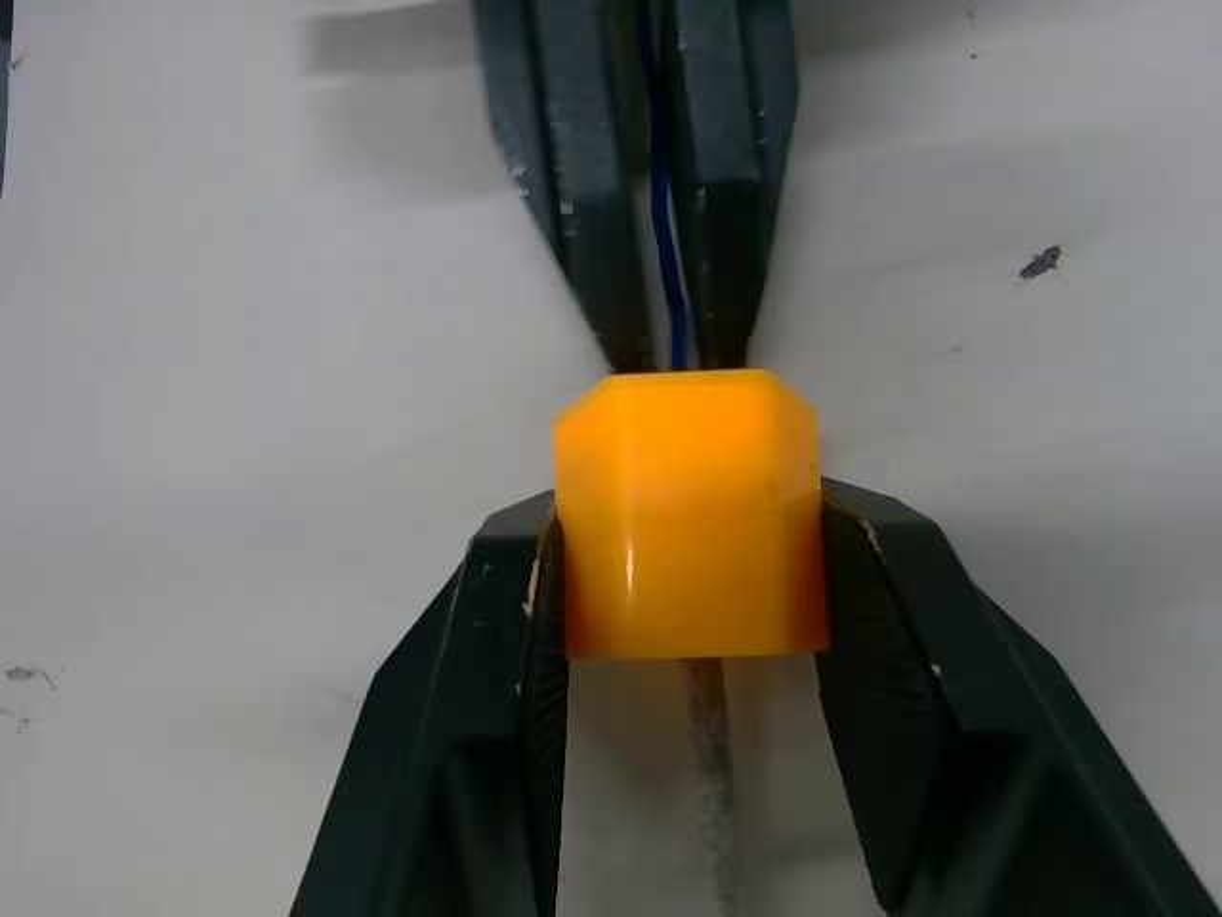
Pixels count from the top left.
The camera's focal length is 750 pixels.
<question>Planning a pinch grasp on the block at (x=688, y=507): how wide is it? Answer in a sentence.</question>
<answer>A grasp on the block at (x=688, y=507) requires a jaw opening of about 1.1 in.</answer>
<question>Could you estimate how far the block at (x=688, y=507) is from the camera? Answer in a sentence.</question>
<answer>The block at (x=688, y=507) is at a depth of 3.1 in.</answer>
